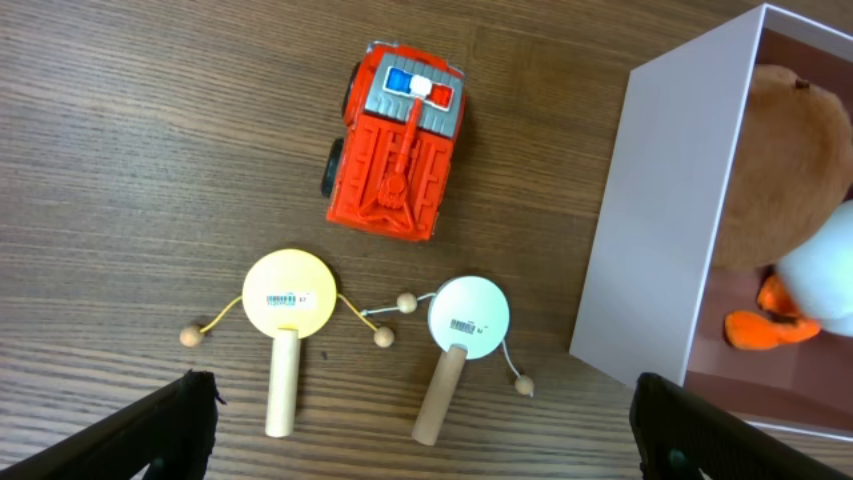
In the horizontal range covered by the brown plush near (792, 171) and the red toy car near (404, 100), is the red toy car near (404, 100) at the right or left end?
left
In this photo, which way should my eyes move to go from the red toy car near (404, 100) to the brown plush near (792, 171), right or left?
right
